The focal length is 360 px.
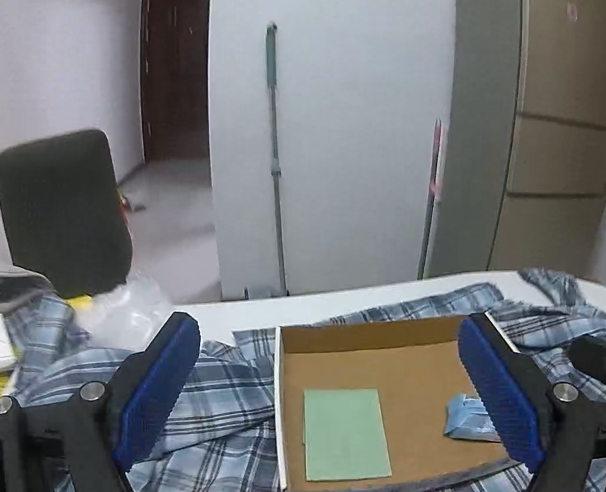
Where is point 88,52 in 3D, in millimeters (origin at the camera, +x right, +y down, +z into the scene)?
(-1756, -1486, 2234)

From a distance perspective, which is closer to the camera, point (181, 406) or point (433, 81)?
point (181, 406)

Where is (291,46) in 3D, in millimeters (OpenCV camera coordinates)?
(-52, -722, 1180)

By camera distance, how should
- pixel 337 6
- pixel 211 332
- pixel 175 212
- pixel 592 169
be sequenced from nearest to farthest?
pixel 211 332, pixel 592 169, pixel 337 6, pixel 175 212

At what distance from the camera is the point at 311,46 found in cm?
118.6

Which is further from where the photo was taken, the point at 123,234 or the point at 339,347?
the point at 123,234

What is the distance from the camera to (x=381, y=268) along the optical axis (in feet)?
5.318

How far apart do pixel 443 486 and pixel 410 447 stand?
50 mm

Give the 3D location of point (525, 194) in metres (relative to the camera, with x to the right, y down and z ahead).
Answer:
(0.703, -0.152, 0.986)

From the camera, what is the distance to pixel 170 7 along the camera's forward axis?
10.197 ft

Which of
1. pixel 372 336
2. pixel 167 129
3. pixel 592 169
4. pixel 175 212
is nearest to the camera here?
pixel 372 336

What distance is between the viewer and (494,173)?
1052 mm

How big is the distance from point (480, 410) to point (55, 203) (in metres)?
1.001

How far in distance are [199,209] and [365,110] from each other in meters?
1.839

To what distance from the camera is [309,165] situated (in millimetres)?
1385

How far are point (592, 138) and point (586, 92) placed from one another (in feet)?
0.553

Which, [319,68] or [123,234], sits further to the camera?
[319,68]

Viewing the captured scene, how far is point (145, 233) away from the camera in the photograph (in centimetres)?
240.0

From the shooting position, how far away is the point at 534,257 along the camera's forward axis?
109.8 cm

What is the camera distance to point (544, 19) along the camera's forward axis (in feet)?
2.372

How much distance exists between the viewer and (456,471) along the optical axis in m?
0.217

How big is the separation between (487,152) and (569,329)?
0.896 m

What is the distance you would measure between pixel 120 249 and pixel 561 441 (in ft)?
3.892
